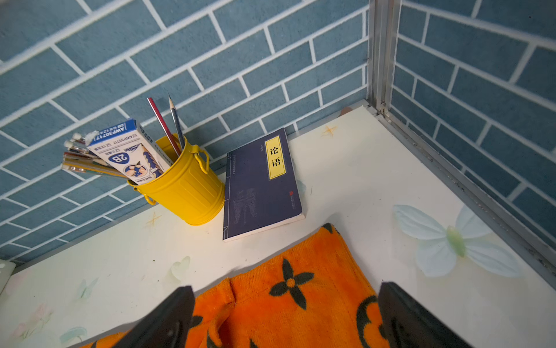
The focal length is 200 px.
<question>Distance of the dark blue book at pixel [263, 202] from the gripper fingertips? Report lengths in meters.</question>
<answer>~0.222 meters</answer>
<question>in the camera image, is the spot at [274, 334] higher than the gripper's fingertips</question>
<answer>no</answer>
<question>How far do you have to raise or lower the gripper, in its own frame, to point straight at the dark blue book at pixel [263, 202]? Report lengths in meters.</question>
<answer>0.083 meters down</answer>
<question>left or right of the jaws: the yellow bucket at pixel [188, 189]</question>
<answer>left</answer>
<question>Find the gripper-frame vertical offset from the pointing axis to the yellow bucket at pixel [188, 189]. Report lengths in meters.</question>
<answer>0.055 meters down</answer>
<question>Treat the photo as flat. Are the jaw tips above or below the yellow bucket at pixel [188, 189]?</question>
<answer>below</answer>
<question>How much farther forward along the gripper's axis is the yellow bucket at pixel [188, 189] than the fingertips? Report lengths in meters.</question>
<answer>~0.191 meters</answer>
